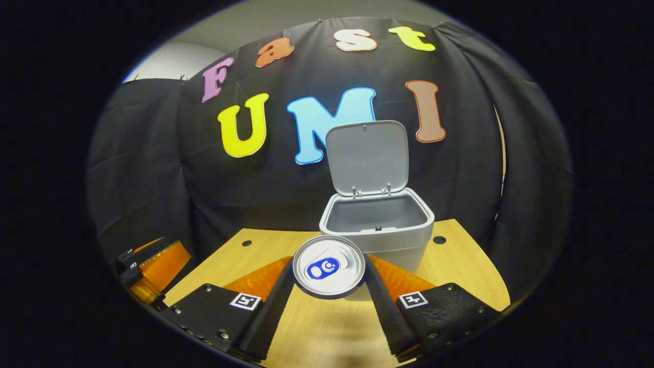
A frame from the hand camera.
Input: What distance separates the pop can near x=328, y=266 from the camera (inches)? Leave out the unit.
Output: 5
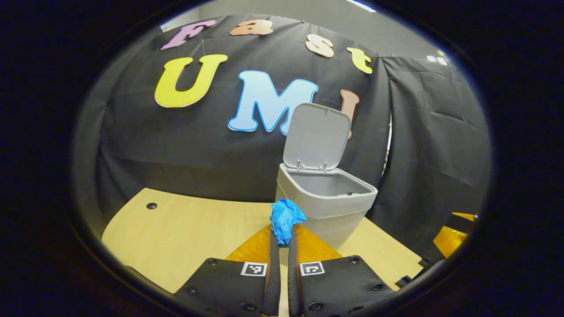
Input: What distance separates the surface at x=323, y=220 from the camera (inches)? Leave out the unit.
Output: 10
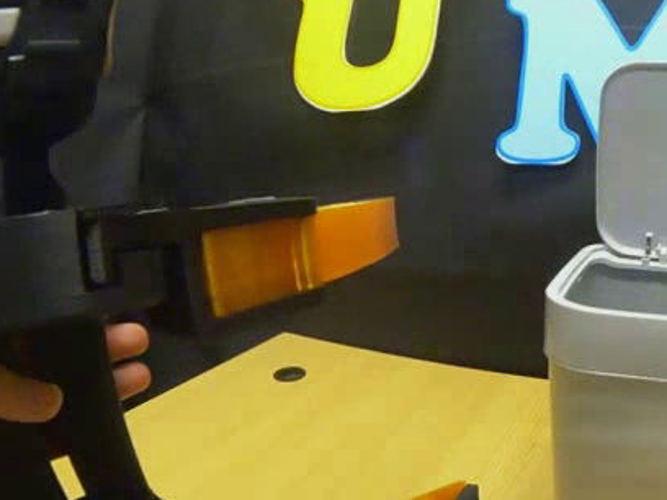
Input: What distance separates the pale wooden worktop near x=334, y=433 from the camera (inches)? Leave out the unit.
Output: 24
